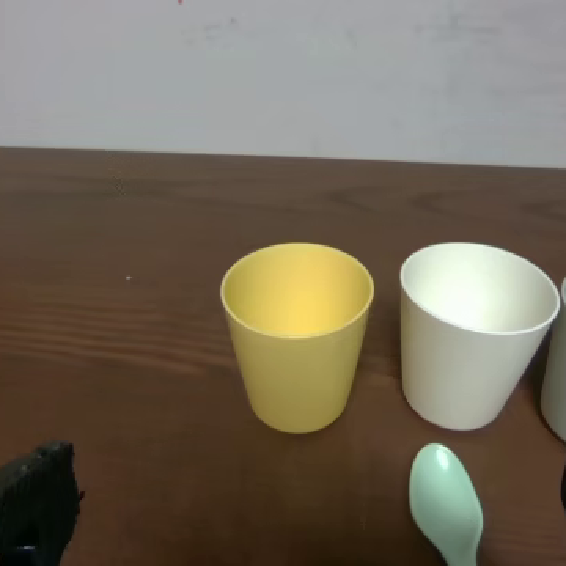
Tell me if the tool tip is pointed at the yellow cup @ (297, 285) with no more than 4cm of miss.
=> no
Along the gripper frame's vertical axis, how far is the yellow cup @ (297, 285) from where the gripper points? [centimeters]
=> down 5.7cm
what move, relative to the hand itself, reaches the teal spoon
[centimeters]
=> right 6.4cm, down 12.5cm, forward 9.8cm
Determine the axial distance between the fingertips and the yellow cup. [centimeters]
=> approximately 19.2cm
